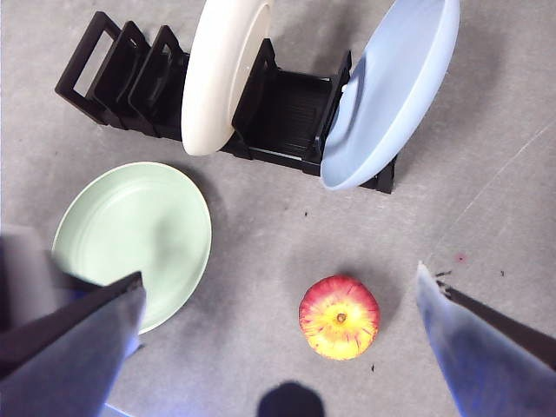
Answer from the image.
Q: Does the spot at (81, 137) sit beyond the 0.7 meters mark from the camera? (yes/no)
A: no
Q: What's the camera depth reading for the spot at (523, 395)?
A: 0.077 meters
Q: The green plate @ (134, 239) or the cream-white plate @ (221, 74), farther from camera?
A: the green plate
